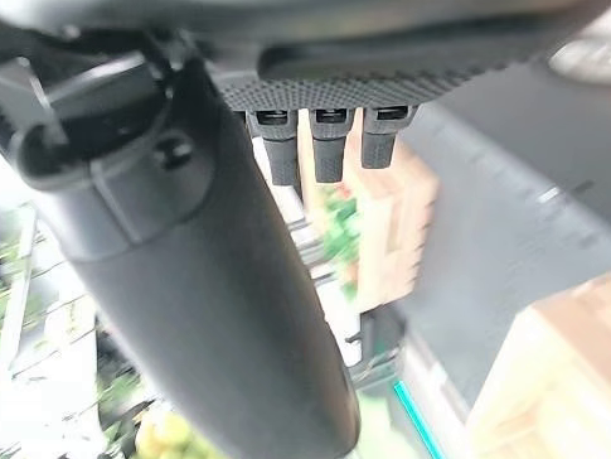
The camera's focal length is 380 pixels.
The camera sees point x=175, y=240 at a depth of 0.054 metres.
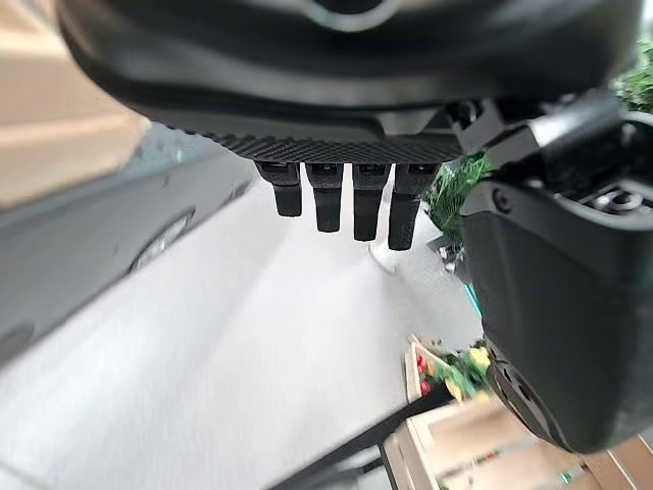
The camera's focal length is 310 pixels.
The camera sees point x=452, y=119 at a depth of 0.061 metres.
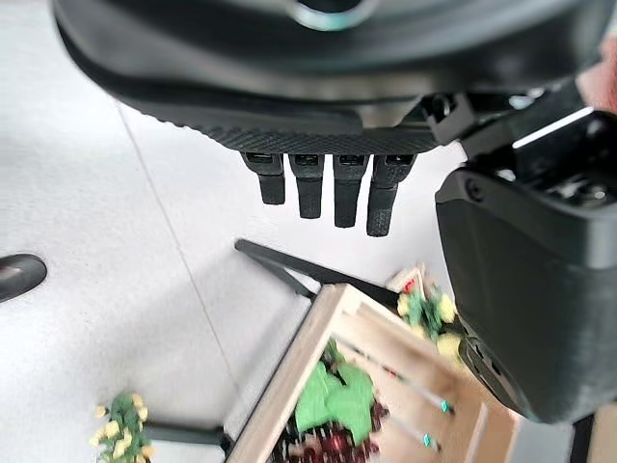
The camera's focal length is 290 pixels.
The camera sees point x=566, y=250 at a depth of 0.050 metres.
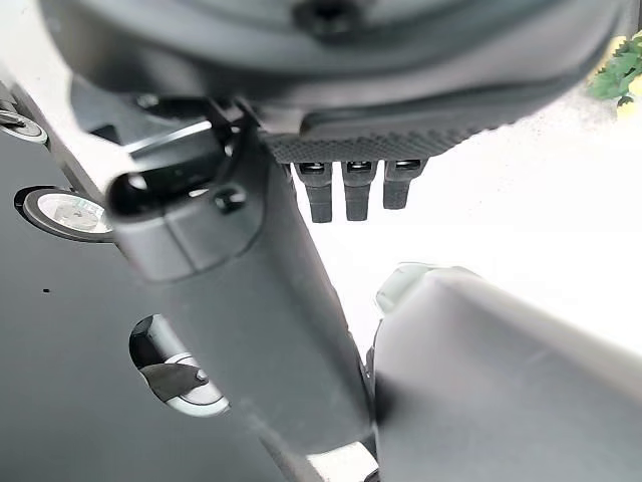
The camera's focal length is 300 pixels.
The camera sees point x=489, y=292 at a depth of 0.114 metres.
